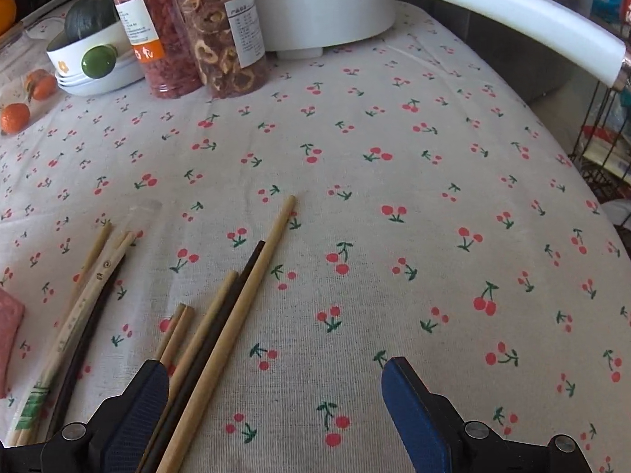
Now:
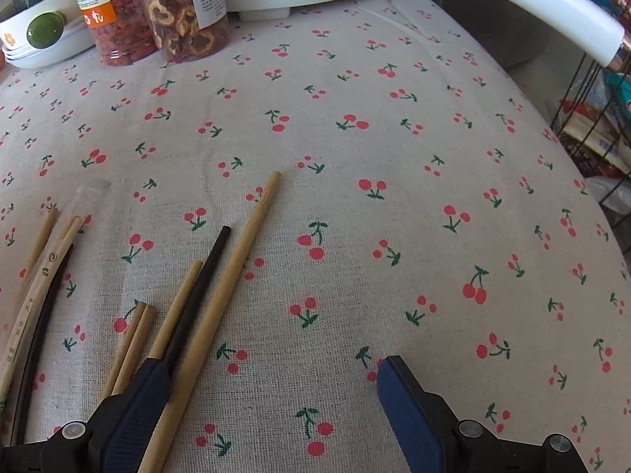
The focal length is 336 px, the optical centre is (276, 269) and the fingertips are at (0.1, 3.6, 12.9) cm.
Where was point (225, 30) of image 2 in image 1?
[265, 69]
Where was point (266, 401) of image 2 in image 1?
[290, 395]
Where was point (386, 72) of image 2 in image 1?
[410, 107]
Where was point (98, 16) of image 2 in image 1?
[148, 51]
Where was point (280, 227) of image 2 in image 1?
[311, 246]
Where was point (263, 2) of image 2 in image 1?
[298, 43]
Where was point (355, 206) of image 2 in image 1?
[377, 228]
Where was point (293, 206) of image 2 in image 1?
[323, 228]
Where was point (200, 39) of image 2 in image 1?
[241, 77]
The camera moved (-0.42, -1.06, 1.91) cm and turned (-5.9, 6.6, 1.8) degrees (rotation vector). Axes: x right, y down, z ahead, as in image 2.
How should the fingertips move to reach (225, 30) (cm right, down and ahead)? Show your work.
In image 1: (265, 69)
Lens distortion: too large to triangulate
Depth by eye ≈ 20.0 cm
Right of the camera ≈ -3.8 cm
Down from the camera ≈ -17.6 cm
Offset = (right, down, depth) - fingertips = (-3.8, -17.6, 20.0) - (0.1, 3.6, 12.9) = (-3.9, -21.2, 7.1) cm
Is that point where the fingertips would close? no
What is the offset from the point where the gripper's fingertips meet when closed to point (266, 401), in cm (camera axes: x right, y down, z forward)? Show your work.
In image 1: (290, 395)
Lens distortion: small
Corrected for the turn = (290, 395) rotated by (5.9, -6.6, -1.8) degrees = (255, 357)
Parallax in y = 357 - 401 = -44 px
Pixels from centre = 357 - 269 = 88 px
Depth = (focal length × move down - pixels from centre × move ahead) / parallax = (336 × (-1.06) - 88 × 1.91) / (-44) = (-356.16 - 168.08) / (-44) = -524.24 / (-44) = 11.9 cm
Right of the camera ≈ -0.4 cm
Down from the camera ≈ 5.0 cm
Offset = (right, down, depth) - fingertips = (-0.4, 5.0, 11.9) - (0.1, 3.6, 12.9) = (-0.5, 1.4, -1.0) cm
Is that point where the fingertips would close? maybe
